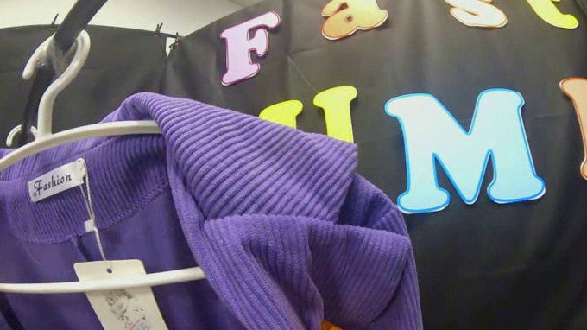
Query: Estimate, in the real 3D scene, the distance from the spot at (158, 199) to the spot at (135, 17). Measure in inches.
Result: 73.2 inches
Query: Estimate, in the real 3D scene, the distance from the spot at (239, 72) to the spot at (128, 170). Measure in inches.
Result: 38.1 inches
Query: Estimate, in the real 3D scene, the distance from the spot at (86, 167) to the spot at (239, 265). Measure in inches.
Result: 4.7 inches
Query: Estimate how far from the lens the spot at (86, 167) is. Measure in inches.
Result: 5.3 inches
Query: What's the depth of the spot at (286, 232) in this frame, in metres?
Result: 0.109 metres
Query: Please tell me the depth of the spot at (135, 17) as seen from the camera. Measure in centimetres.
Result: 130.8 centimetres
